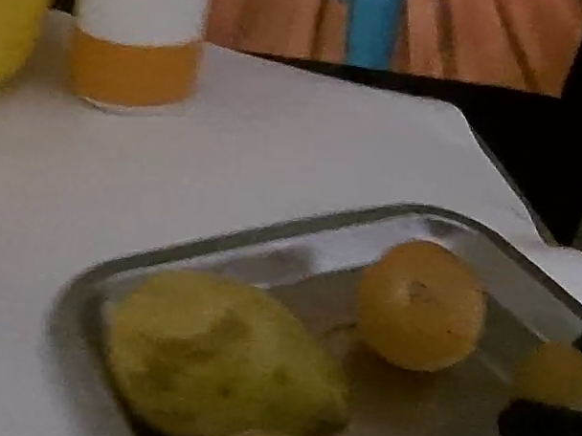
1. Is the small round fruit seen at column 422, row 304 narrow enough for a parallel gripper with a 2 centimeters stroke? Answer yes or no.
No.
2. Toward the metal tray seen at column 422, row 433 in the image: is the small round fruit seen at column 422, row 304 moved up or down?
Down.
3. To get the metal tray seen at column 422, row 433 to the horizontal middle of the wrist-camera image, which way does it need to be moved sideways?
Left.
